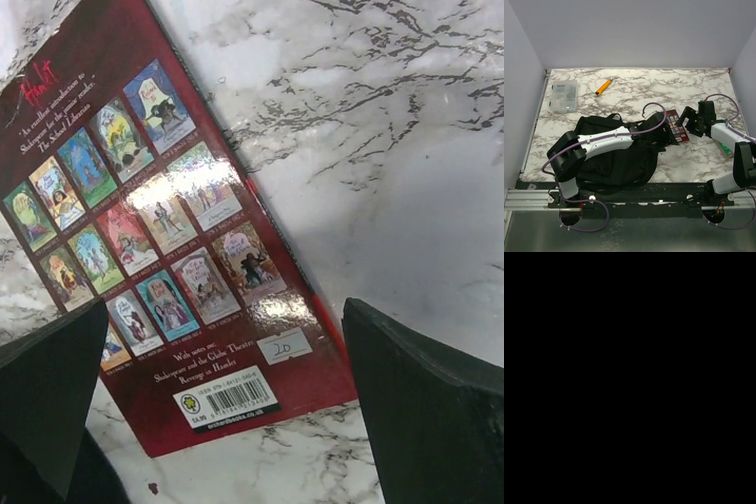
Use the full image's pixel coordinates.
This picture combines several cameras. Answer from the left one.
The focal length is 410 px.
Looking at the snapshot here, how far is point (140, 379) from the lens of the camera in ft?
0.690

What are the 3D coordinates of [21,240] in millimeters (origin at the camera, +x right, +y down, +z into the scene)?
(-127, -6, 223)

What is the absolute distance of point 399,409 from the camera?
96 millimetres

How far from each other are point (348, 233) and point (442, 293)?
39 mm

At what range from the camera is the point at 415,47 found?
0.131 m

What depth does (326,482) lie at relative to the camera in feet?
0.643

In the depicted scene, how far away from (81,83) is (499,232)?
17.6cm

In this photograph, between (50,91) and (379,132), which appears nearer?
(379,132)

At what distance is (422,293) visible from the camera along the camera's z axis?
15.2cm

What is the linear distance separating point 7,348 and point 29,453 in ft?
0.082

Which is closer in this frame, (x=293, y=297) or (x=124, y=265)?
(x=293, y=297)

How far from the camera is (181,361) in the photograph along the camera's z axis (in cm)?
19.8

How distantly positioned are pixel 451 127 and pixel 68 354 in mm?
135

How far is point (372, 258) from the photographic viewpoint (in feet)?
0.511

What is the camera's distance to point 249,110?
158 mm

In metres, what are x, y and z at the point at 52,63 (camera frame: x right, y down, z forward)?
(-0.089, -0.084, 0.181)

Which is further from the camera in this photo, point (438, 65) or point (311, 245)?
point (311, 245)
